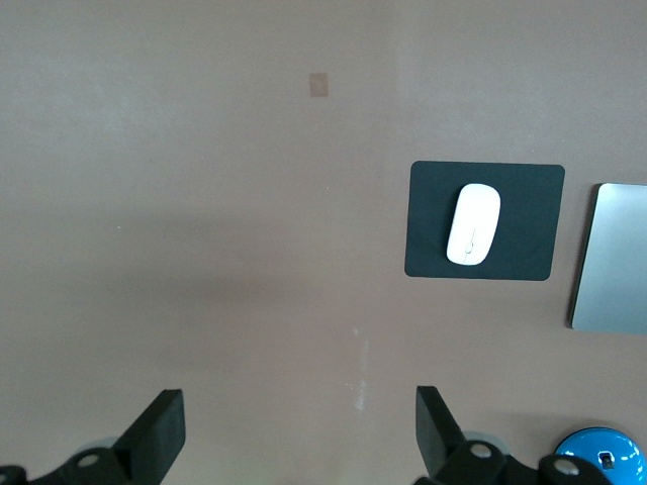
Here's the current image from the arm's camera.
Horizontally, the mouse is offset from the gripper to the right.
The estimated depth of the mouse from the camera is 21 inches.
